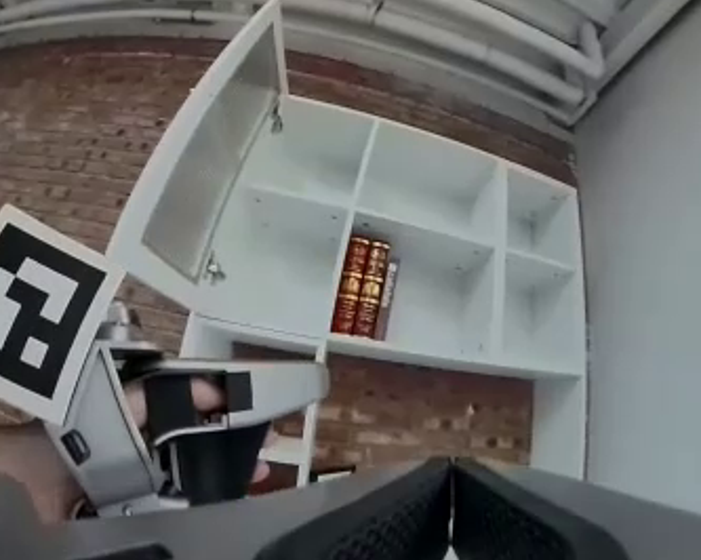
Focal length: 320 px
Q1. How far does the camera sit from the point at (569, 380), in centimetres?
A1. Approx. 73 centimeters.

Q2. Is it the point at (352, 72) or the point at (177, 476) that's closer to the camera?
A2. The point at (177, 476).

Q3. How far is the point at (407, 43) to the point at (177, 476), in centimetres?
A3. Approx. 162 centimeters.

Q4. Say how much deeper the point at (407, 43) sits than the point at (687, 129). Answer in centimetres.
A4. Approx. 61 centimeters.

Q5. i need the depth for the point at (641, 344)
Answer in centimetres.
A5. Approx. 73 centimeters.

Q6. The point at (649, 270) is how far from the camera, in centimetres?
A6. Approx. 75 centimeters.

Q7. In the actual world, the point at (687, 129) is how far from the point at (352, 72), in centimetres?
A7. Approx. 140 centimeters.

